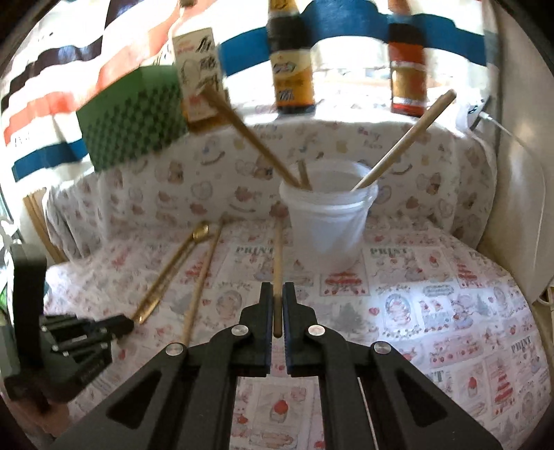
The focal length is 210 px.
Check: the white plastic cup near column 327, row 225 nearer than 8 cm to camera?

No.

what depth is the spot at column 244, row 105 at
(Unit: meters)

0.324 m.

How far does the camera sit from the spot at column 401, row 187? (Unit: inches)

10.7 in.

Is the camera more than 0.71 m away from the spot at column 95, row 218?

No.

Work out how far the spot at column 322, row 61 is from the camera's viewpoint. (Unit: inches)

7.8 in.

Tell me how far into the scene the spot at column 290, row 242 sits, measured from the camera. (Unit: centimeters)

28.5 cm.

